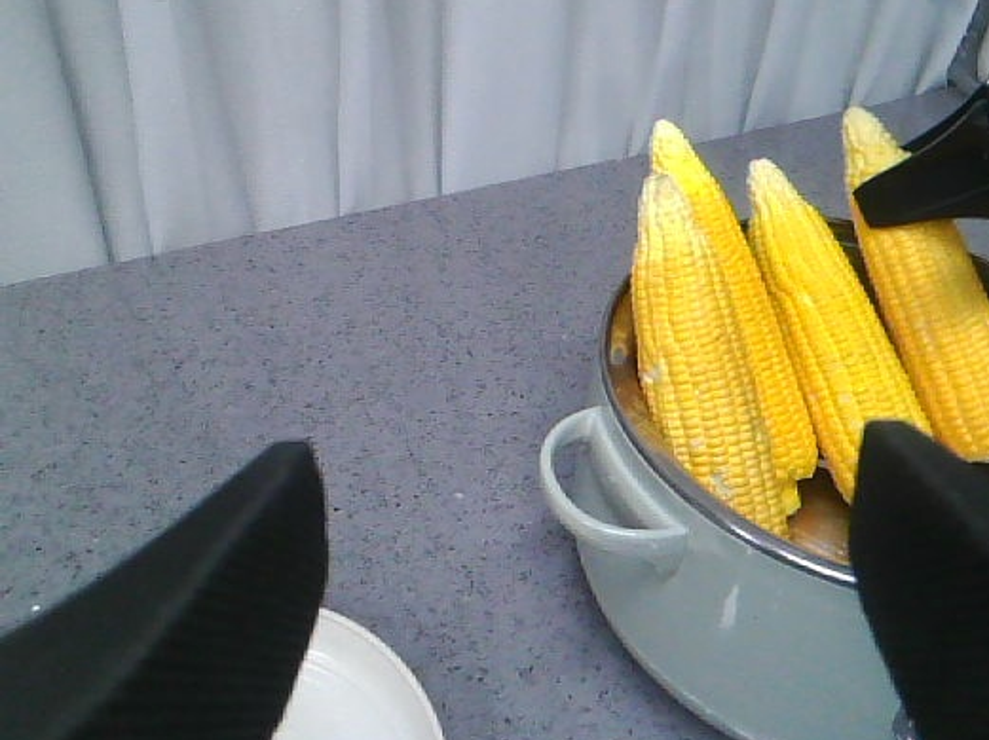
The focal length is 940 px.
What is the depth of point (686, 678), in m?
0.387
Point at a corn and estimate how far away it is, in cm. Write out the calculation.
Location: (855, 382)
Edge pixels: (787, 338), (870, 302)
Span in pixels = √((870 - 787)² + (338 - 302)²) = 90 px
Physical span ≈ 4.5 cm
Depth = focal length · physical span / span in pixels = 940 · 4.5 / 90 = 47.0 cm
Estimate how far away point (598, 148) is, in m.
0.834
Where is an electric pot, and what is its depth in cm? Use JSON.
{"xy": [745, 619], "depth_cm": 35.3}
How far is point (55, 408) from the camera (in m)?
0.551
